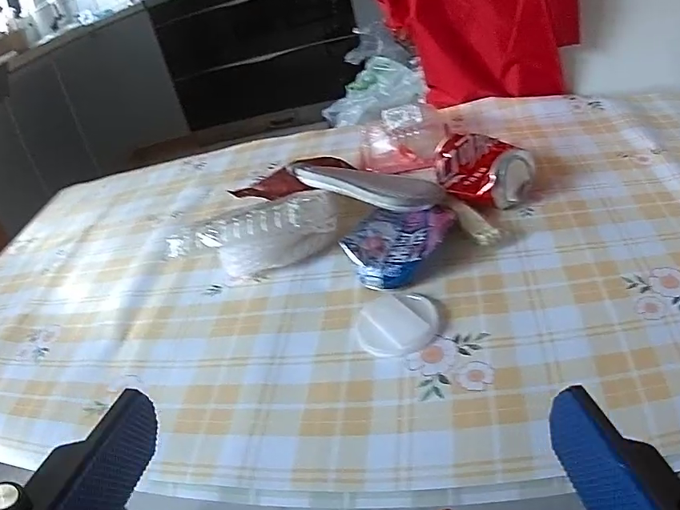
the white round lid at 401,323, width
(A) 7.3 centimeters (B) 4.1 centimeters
(A)
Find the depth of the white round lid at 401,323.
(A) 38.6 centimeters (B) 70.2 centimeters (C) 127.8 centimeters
(A)
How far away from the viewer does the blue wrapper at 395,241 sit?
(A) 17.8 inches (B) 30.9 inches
(A)
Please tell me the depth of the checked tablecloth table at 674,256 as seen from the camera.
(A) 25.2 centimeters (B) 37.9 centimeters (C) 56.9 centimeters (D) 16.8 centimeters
(B)
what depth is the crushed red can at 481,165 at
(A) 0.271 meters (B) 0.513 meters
(B)
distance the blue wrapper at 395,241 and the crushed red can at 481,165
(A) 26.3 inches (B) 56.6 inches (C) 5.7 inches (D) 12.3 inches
(C)
